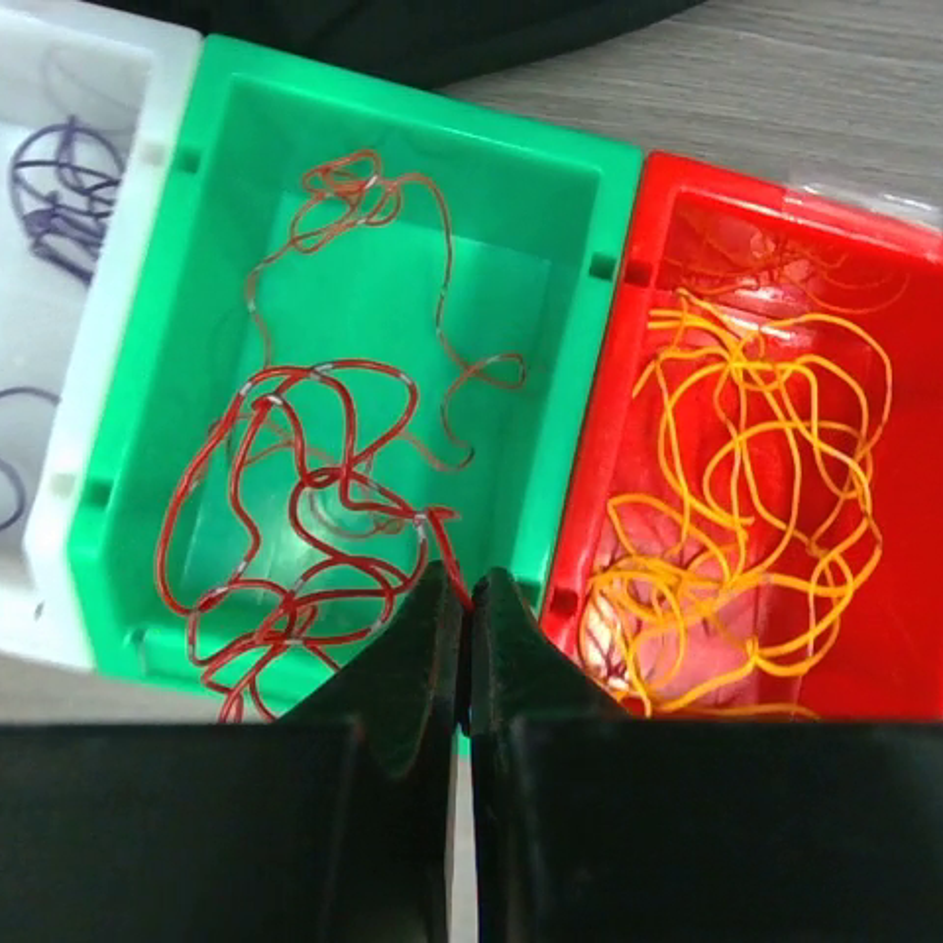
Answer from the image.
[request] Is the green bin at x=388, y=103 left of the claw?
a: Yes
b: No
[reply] a
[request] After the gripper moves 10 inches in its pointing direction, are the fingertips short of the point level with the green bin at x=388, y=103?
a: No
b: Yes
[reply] a
